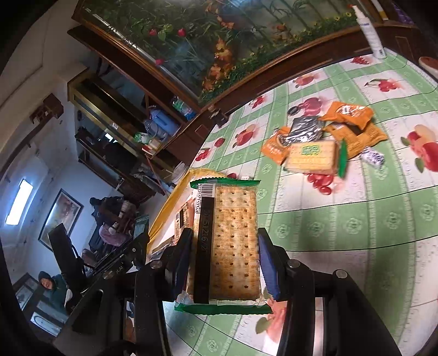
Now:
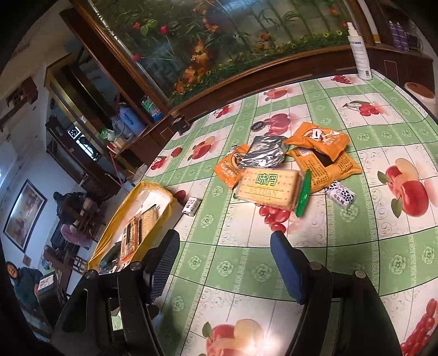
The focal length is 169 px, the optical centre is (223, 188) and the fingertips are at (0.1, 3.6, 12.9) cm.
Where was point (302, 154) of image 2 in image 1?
[336, 128]
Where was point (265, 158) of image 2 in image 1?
[306, 135]
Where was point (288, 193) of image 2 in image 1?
[330, 159]
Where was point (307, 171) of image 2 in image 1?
[342, 140]
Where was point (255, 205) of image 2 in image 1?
[303, 175]
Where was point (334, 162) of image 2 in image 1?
[363, 131]
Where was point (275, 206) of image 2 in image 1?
[321, 171]
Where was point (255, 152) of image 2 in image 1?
[297, 130]
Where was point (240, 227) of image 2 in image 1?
[292, 194]
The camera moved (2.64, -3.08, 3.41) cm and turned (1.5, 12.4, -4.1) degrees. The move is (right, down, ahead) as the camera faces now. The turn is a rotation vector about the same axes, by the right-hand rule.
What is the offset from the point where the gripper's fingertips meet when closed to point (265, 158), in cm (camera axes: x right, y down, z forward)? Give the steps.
In image 1: (306, 135)
Lens distortion: too large to triangulate
Estimated depth ≈ 24.7 cm
Right of the camera ≈ 6.3 cm
Down from the camera ≈ -4.6 cm
From the fingertips = (right, down, depth) - fingertips = (6.3, -4.6, 24.7) - (0.1, 3.6, 12.9) = (6.2, -8.2, 11.8) cm
Is that point where the fingertips would close? no
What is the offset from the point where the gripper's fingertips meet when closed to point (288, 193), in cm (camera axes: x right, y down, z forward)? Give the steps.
In image 1: (330, 159)
Lens distortion: too large to triangulate
Estimated depth ≈ 18.3 cm
Right of the camera ≈ 7.4 cm
Down from the camera ≈ 0.6 cm
From the fingertips = (right, down, depth) - fingertips = (7.4, 0.6, 18.3) - (0.1, 3.6, 12.9) = (7.3, -3.0, 5.4) cm
Is that point where the fingertips would close? no
